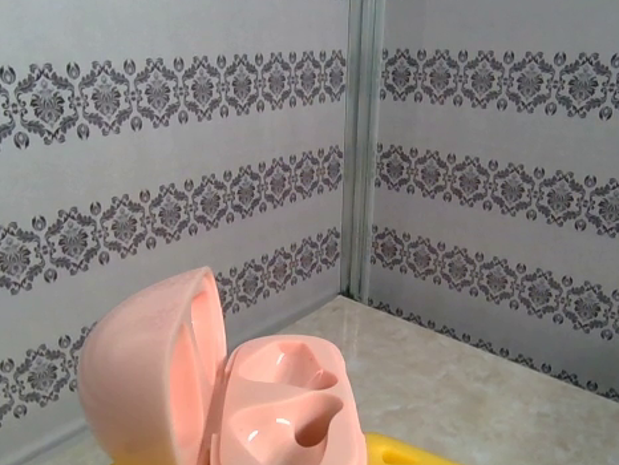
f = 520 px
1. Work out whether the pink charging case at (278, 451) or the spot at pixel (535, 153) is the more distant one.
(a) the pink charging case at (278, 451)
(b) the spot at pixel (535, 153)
(b) the spot at pixel (535, 153)
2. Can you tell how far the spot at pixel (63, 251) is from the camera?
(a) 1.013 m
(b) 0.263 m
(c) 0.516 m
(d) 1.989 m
(c) 0.516 m
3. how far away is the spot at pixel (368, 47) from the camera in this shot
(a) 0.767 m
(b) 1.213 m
(a) 0.767 m
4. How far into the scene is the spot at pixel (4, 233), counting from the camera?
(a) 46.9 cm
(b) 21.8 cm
(a) 46.9 cm
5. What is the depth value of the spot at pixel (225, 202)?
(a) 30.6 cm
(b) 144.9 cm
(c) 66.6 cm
(c) 66.6 cm
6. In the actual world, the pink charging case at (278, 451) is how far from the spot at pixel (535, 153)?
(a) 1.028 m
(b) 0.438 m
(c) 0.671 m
(c) 0.671 m
